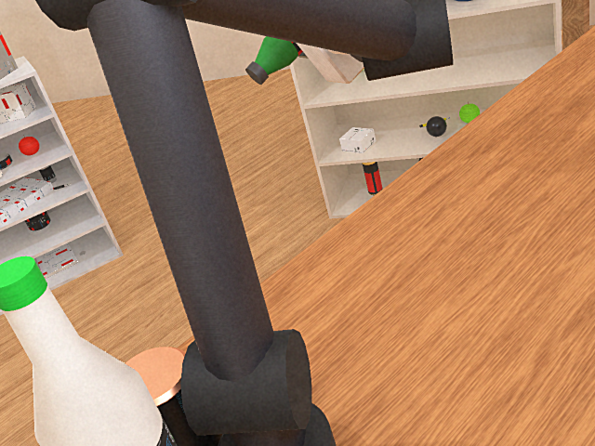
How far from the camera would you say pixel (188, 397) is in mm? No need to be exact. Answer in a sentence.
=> It's roughly 506 millimetres from the lens.
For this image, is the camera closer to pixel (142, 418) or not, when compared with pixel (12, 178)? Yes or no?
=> yes
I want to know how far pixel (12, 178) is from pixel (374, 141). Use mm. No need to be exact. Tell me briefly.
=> ~1215 millimetres
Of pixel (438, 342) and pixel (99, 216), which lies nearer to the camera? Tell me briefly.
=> Closer: pixel (438, 342)
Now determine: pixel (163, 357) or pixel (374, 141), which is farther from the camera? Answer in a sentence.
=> My answer is pixel (374, 141).
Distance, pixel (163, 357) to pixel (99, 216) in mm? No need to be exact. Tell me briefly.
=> Roughly 1954 millimetres.
